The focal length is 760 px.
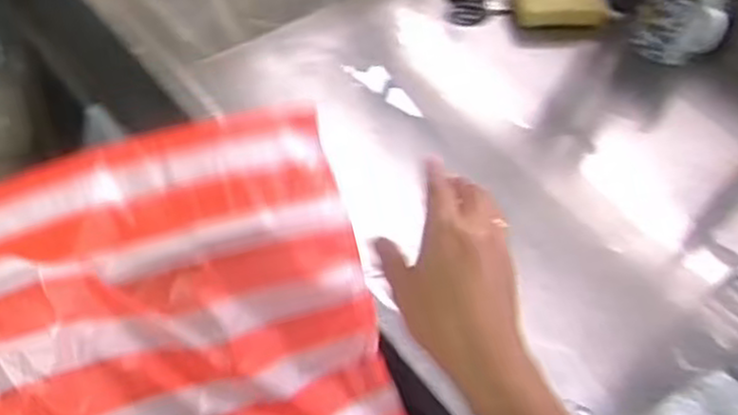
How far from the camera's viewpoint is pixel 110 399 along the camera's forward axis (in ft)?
1.52

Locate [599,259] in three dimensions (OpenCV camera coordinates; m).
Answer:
(0.224, 0.054, 0.778)

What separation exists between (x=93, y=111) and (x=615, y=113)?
0.75 metres

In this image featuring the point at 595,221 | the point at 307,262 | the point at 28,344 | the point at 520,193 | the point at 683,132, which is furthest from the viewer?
the point at 595,221

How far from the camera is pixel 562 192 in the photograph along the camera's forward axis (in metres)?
1.11

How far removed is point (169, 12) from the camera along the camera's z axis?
946 millimetres

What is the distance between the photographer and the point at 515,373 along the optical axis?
17.24 inches

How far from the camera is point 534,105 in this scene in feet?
3.59

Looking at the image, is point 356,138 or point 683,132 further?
point 683,132

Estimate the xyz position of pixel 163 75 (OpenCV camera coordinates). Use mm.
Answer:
(-228, -144, 843)

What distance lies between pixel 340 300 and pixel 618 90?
573 mm

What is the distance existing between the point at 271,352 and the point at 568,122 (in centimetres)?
65.0

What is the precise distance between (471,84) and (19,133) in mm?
862

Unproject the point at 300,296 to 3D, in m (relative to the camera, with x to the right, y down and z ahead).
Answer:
(-0.054, 0.069, 0.579)

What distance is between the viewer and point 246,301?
55.6 centimetres

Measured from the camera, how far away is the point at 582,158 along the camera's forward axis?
107.9cm

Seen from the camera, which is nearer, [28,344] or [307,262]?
[28,344]

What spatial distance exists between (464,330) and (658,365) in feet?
1.22

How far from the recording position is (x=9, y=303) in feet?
1.45

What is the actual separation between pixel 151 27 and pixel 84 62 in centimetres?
30.0

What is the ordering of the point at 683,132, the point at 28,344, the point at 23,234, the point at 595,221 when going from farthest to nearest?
the point at 595,221 → the point at 683,132 → the point at 23,234 → the point at 28,344

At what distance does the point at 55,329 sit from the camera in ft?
1.47

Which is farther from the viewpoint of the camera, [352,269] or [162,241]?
[352,269]
